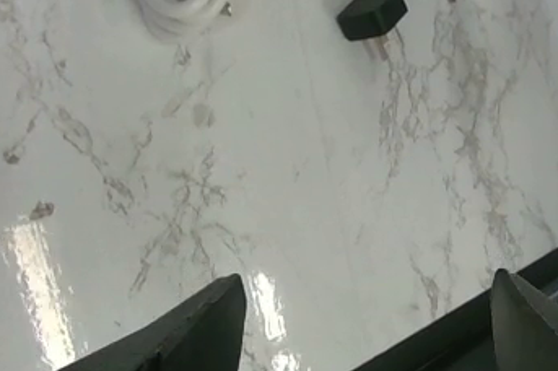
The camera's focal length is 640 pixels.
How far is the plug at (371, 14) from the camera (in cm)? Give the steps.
Physical size: about 4.2 cm
Opposite edges: (341, 26), (405, 2)
Size in pixels = sqrt((405 - 341)^2 + (26 - 2)^2) = 68 px
Distance = focal length * physical size / size in pixels = 640 * 4.2 / 68 = 39.5 cm
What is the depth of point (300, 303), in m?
0.37
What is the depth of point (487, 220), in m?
0.51
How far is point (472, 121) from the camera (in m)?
0.50
